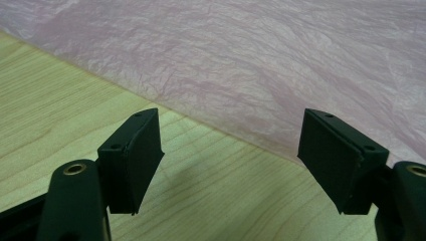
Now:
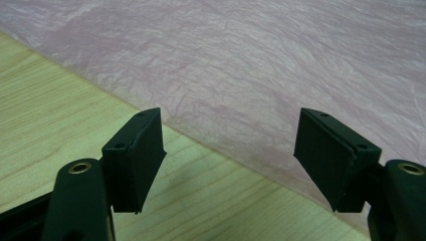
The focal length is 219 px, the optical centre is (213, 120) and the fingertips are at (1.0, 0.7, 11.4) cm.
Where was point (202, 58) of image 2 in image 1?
[187, 40]
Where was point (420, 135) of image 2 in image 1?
[393, 97]
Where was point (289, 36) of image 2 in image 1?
[270, 15]
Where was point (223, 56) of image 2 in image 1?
[207, 37]
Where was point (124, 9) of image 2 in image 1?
out of view
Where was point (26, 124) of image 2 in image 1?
[18, 109]
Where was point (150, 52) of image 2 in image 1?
[137, 38]
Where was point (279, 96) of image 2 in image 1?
[261, 71]
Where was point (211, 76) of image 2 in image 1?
[196, 56]
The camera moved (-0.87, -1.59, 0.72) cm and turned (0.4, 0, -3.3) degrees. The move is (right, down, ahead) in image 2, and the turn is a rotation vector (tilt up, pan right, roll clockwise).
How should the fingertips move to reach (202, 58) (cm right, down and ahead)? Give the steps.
Match in image 1: (187, 40)
Lens distortion: small
Without the rotation = (187, 40) rotated by (-0.4, 0, 3.3) degrees = (192, 40)
Shift in y = 40 - 58 = -18 px
Pixels from centre = 40 - 120 = -80 px
Depth = (focal length × move down - pixels from centre × move ahead) / shift = (219 × (-1.59) - (-80) × 0.72) / (-18) = (-348.21 - (-57.6)) / (-18) = -290.61 / (-18) = 16.1 cm
Right of the camera = (x - centre x) × depth / focal length = (202 - 213) × 16.1 / 219 = -0.8 cm
Down from the camera = (y - centre y) × depth / focal length = (58 - 120) × 16.1 / 219 = -4.6 cm
From the fingertips = (right, down, depth) - fingertips = (-0.8, -4.6, 16.1) - (1.0, 0.7, 11.4) = (-1.8, -5.3, 4.7) cm
Between the fingers? no
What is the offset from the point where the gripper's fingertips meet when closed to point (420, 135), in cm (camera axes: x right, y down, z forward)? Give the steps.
Match in image 1: (393, 97)
Lens distortion: small
Without the rotation = (393, 97) rotated by (-0.4, 0, 3.3) degrees = (394, 109)
Shift in x = 394 - 420 = -26 px
Pixels from centre = 394 - 213 = 181 px
Depth = (focal length × move right - pixels from centre × move ahead) / shift = (219 × (-0.87) - 181 × 0.72) / (-26) = (-190.53 - 130.32) / (-26) = -320.85 / (-26) = 12.3 cm
Right of the camera ≈ 11.8 cm
Down from the camera ≈ 0.8 cm
From the fingertips = (right, down, depth) - fingertips = (11.8, 0.8, 12.3) - (1.0, 0.7, 11.4) = (10.8, 0.1, 0.9) cm
Between the fingers? no
